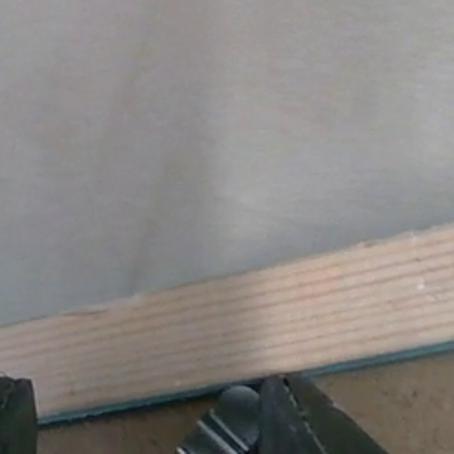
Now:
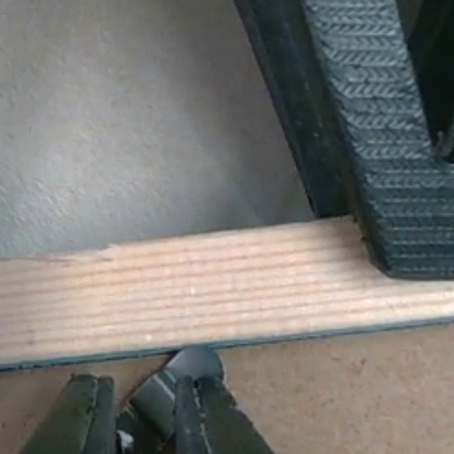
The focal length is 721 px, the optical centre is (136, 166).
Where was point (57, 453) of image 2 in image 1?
on the gripper
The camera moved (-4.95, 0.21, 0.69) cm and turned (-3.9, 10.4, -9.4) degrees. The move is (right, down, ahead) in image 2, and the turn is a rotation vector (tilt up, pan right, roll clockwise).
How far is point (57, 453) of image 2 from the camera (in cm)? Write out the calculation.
Same point in image 1: it moves with the camera, so can't triangulate
Depth by eye ≈ 7.0 cm
